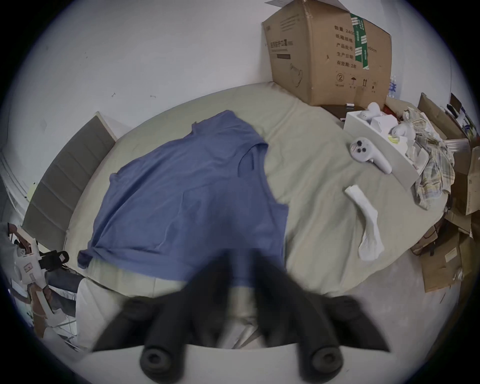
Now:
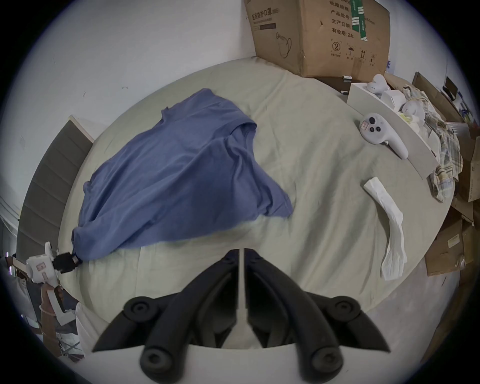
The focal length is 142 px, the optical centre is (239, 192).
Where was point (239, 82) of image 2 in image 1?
[257, 107]
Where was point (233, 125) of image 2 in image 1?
[251, 144]
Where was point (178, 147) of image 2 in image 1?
[207, 155]
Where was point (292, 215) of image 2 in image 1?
[286, 208]
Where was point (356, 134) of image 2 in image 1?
[346, 154]
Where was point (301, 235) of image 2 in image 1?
[293, 220]
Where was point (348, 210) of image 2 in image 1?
[329, 207]
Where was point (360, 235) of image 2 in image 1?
[338, 225]
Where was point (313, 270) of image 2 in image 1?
[301, 244]
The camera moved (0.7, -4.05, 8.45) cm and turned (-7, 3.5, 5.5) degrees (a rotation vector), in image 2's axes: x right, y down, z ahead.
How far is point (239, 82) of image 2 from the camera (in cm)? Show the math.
Same point in image 1: (257, 107)
Lens distortion: too large to triangulate
Depth: about 39.8 cm
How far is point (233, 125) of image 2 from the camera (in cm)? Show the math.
Same point in image 1: (251, 144)
Lens distortion: small
Without the rotation = (251, 144) rotated by (7, -3.5, -5.5) degrees = (237, 123)
Parallax in x = 237 - 233 = 4 px, too small to triangulate
Depth: about 24.7 cm
